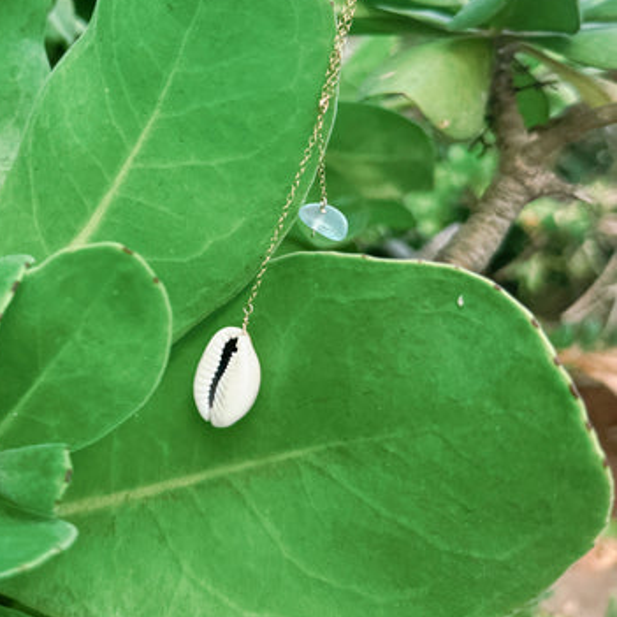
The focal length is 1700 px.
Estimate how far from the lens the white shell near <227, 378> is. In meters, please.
0.312 m.
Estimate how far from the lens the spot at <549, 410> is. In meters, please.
0.290 m.
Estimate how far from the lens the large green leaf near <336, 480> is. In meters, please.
0.309 m.
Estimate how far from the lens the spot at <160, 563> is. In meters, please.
0.317 m.
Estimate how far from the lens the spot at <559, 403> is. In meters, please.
0.289 m.
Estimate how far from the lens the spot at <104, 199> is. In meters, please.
0.328 m.
